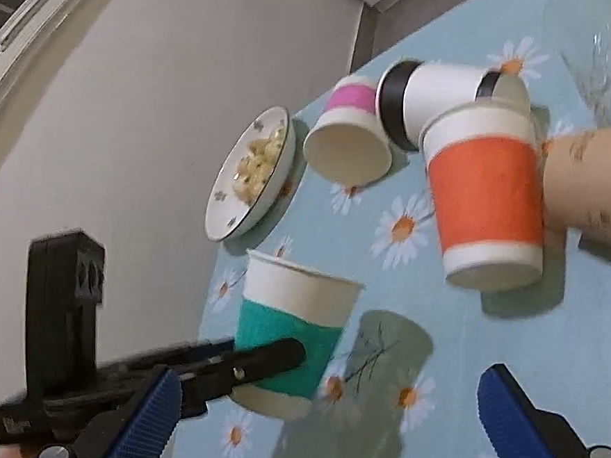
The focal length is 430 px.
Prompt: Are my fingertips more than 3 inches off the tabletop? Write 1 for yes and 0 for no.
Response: 1.

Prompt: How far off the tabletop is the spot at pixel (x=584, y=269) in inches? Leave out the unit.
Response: 0.0

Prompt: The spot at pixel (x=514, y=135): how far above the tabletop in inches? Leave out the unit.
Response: 1.9

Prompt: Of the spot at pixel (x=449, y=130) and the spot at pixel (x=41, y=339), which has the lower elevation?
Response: spot at pixel (x=449, y=130)

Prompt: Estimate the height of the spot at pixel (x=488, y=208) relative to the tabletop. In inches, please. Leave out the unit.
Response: 2.1

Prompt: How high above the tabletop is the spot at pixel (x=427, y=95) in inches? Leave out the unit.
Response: 2.5

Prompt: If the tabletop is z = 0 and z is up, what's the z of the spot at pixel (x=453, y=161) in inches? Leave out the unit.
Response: 2.5

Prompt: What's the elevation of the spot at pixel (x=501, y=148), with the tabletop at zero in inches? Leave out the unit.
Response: 2.1

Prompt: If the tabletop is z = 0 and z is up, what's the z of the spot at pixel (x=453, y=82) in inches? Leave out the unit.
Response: 2.3

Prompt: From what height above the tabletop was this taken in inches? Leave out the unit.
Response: 8.4

